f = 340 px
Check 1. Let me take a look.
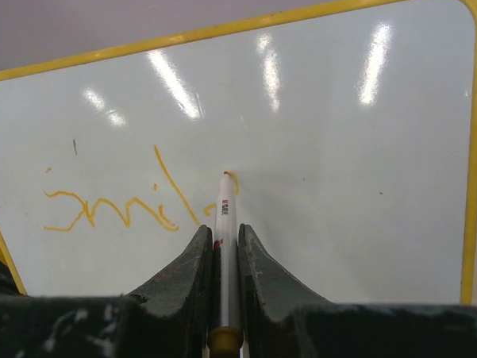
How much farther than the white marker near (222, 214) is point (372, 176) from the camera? 3.5cm
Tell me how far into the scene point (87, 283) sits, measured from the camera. 27.6cm
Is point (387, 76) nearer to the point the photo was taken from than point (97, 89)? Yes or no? yes
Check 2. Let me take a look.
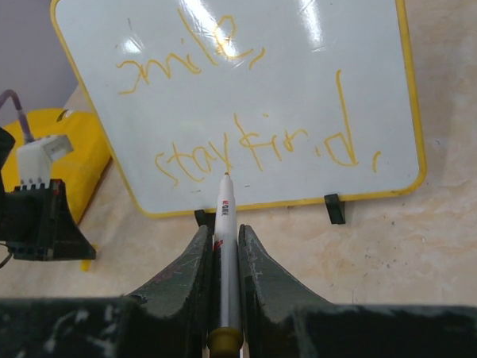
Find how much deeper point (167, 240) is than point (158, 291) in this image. 37.5cm
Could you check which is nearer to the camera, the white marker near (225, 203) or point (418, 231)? the white marker near (225, 203)
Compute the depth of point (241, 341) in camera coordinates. 9.4cm
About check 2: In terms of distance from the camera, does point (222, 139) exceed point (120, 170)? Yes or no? no
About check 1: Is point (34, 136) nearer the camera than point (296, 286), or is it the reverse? point (296, 286)
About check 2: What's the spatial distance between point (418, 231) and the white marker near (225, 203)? 23.2cm
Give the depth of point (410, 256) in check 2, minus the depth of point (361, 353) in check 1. 27.9cm
